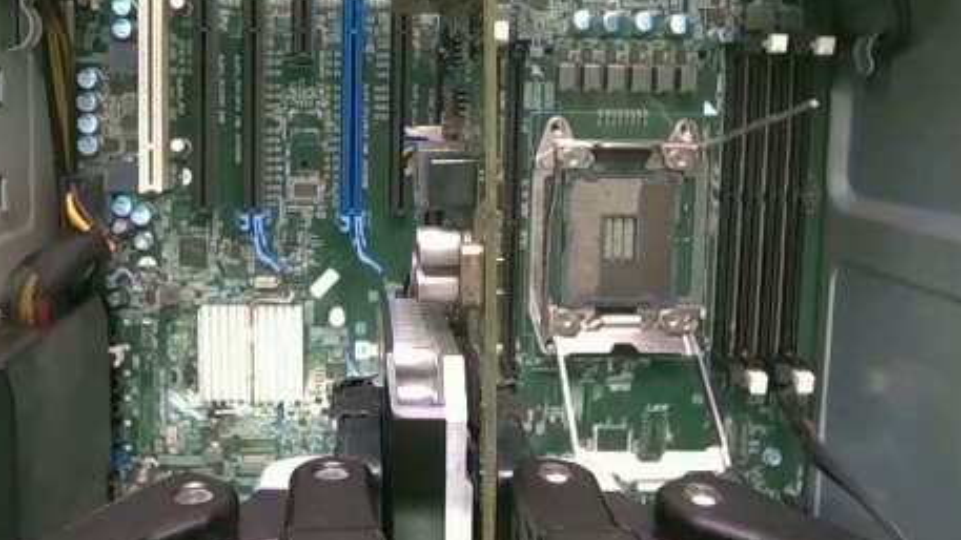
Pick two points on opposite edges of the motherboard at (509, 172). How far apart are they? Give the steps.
Physical size ≈ 31.6 cm
Opposite edges: (85, 168), (821, 175)
Size in pixels = √((821 − 85)² + (175 − 168)²) = 736 px
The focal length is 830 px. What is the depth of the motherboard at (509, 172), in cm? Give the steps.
Depth = focal length × physical size ÷ size in pixels = 830 × 31.6 ÷ 736 = 35.6 cm
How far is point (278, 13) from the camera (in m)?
0.34
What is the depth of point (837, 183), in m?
0.35
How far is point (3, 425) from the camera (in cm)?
23.6
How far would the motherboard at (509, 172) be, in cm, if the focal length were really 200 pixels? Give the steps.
Depth = focal length × physical size ÷ size in pixels = 200 × 31.6 ÷ 736 = 8.6 cm
